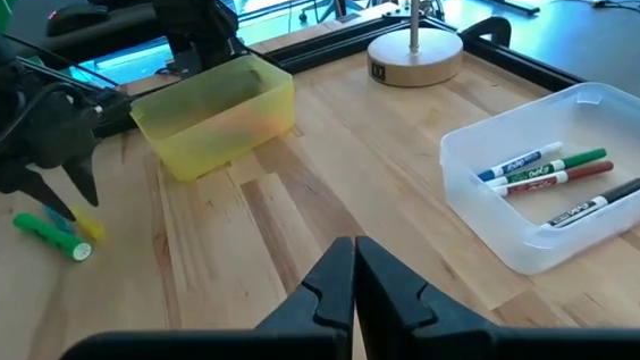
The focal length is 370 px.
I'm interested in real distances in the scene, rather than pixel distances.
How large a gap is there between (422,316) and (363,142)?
1.298 feet

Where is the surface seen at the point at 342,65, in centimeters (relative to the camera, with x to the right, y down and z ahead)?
(3.7, -19.1, 61.3)

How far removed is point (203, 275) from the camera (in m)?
0.333

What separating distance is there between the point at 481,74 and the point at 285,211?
1.167 ft

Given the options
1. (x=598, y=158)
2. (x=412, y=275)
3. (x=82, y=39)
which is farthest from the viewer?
(x=82, y=39)

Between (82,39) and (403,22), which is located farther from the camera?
(82,39)

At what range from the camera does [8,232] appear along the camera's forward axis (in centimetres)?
42.0

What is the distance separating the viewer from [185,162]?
42.2 cm

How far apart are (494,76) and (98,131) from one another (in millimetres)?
581

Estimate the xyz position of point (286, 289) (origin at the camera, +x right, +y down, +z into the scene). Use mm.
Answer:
(-28, 93, 309)

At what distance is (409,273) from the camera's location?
78mm

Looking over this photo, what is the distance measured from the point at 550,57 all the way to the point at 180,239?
2.629 m

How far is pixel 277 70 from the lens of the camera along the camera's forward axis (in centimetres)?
47.5

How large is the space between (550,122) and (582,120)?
0.037 m

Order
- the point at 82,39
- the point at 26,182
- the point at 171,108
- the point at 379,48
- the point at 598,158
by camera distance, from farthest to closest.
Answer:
1. the point at 82,39
2. the point at 379,48
3. the point at 171,108
4. the point at 598,158
5. the point at 26,182

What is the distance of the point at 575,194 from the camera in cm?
33.7

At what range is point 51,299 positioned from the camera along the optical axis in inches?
13.30

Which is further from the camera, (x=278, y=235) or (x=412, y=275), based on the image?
(x=278, y=235)

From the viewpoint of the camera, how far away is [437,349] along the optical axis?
47 mm

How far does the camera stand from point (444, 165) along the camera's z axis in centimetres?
32.7

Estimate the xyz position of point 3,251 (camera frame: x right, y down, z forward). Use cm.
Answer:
(-34.6, 7.8, 39.6)
